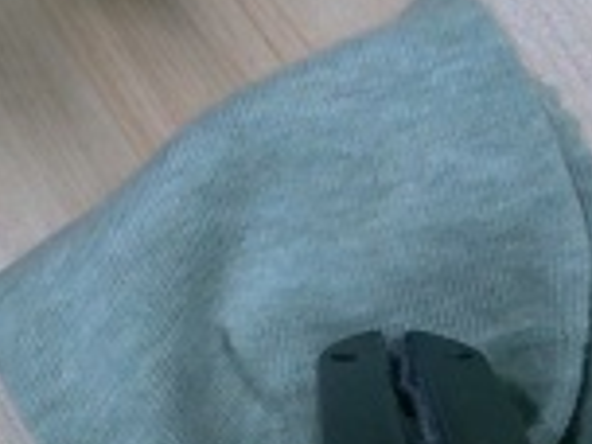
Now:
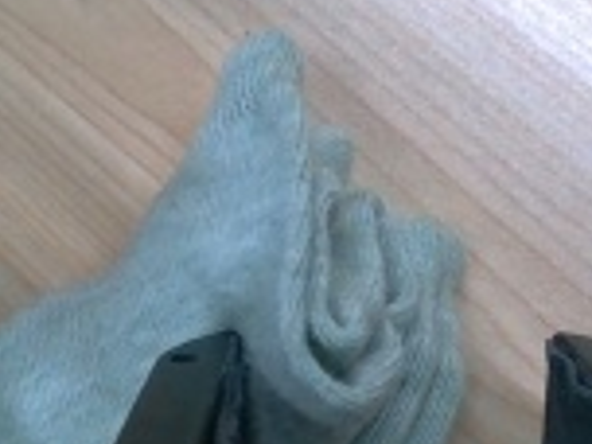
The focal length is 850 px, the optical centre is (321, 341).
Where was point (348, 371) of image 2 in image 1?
moved
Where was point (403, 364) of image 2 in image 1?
moved
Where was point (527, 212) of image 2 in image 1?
out of view
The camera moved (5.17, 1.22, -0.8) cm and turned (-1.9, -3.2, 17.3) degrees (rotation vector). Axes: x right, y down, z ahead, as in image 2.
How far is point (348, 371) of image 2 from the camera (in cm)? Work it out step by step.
Match in image 1: it moved, so can't triangulate
Depth by eye ≈ 9.0 cm
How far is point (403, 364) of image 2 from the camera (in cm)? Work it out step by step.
Match in image 1: it moved, so can't triangulate
Depth by eye ≈ 9.5 cm
